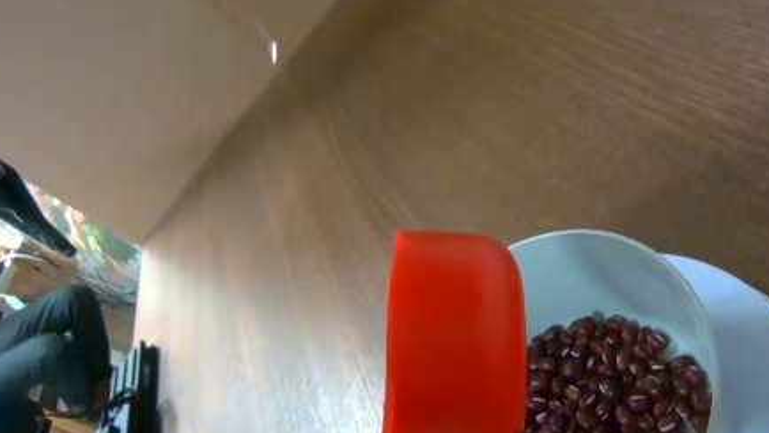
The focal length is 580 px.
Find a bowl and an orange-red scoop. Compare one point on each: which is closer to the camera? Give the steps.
Bowl: at (592, 270), depth ≈ 20.8 cm
Orange-red scoop: at (458, 327), depth ≈ 10.8 cm
Compare the depths: 10.8 < 20.8
Closer: orange-red scoop
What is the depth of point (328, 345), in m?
0.43
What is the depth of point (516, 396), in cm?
11.0
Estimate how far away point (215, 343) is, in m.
0.58
